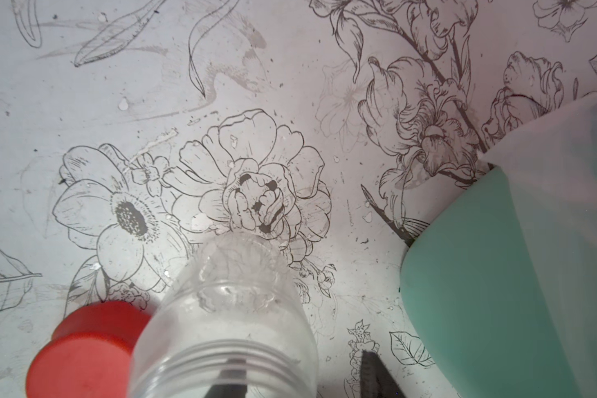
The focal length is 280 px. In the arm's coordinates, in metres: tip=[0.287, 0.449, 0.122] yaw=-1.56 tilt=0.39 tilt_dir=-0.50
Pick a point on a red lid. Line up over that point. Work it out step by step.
Red lid: pixel (77, 374)
Where the gripper would land: (276, 268)
Error right in the image ≈ -0.118 m
Error up in the image ≈ -0.045 m
Image right, in the arm's axes = (cos(yaw), sin(yaw)) = (cos(-1.56), sin(-1.56)) = (0.011, -1.000)
Image up, in the arm's axes = (-sin(yaw), cos(yaw)) = (1.000, 0.011)
Move = error right × image right + error up × image up = -0.118 × (0.011, -1.000) + (-0.045) × (1.000, 0.011) = (-0.046, 0.118) m
Target = tip + move = (0.287, 0.449) + (-0.046, 0.118) = (0.241, 0.567) m
Length of the move = √((-0.046)² + 0.118²) = 0.127 m
Lined up before the move (within 0.02 m)? 0.127 ≥ 0.02, so no
